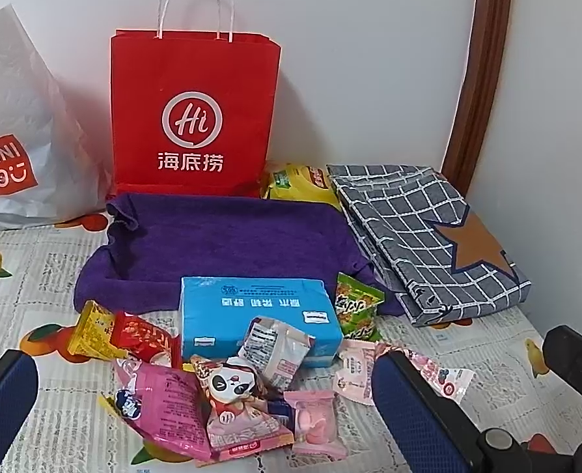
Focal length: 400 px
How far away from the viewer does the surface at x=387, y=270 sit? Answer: 549 millimeters.
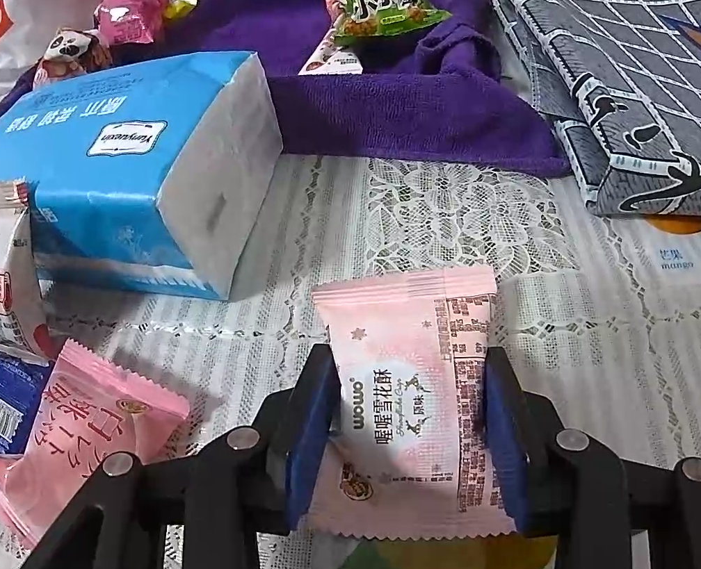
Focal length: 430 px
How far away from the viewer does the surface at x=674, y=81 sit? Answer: 171 millimeters.
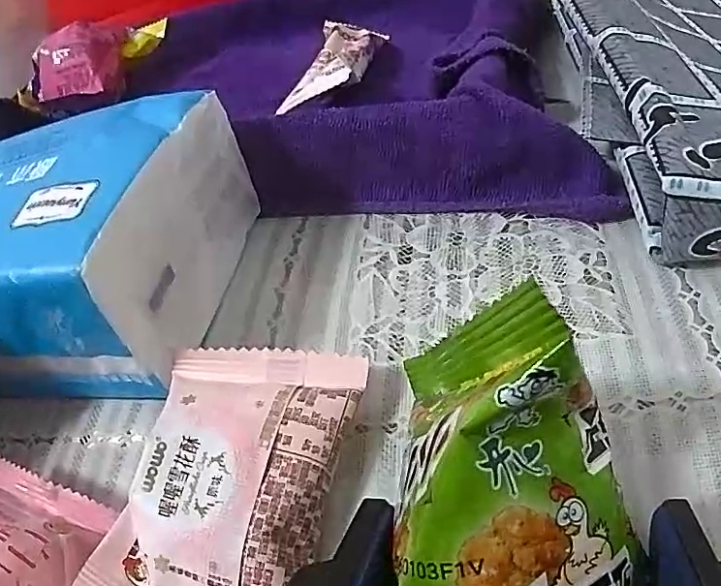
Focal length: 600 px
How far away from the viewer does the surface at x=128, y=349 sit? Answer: 146 millimeters.
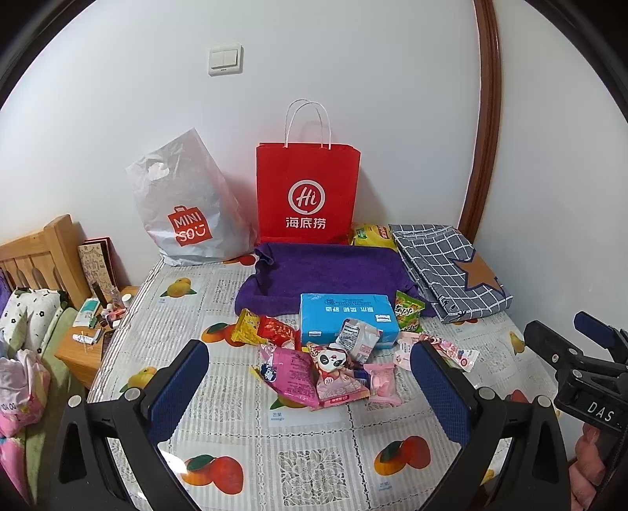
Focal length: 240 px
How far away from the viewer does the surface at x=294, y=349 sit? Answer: 320 millimeters.
